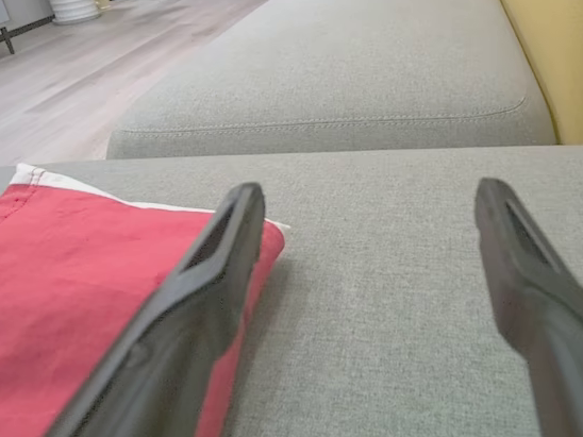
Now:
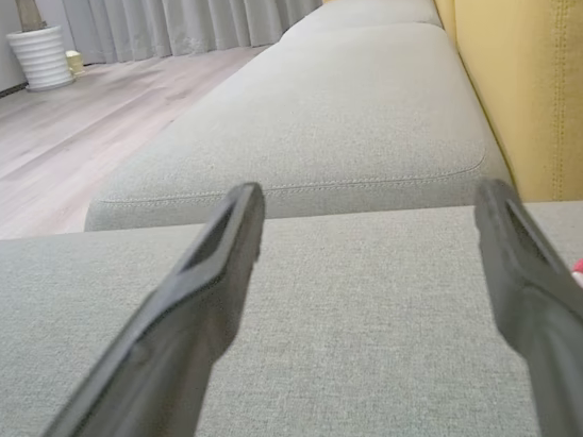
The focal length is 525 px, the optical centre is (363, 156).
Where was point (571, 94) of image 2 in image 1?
out of view
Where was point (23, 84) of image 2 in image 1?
[50, 17]
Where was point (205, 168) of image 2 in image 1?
[229, 100]
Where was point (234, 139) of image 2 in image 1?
[259, 71]
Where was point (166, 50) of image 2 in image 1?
out of view
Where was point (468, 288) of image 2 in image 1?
hidden
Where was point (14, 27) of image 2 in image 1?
out of view
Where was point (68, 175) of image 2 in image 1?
[94, 109]
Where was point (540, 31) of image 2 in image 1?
out of view
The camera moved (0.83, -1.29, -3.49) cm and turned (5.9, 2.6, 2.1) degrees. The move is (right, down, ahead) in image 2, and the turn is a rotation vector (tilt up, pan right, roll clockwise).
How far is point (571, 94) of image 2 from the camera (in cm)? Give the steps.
In image 1: out of view, so can't triangulate
Depth by eye ≈ 52.2 cm
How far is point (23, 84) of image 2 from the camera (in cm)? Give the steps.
In image 1: (50, 17)
Lens distortion: small
With the camera's turn undone = (50, 17) rotated by (-5.9, -2.6, -2.1) degrees = (20, 82)
Shift in x = 20 − 23 = -3 px, too small to triangulate
Depth by eye ≈ 336.6 cm
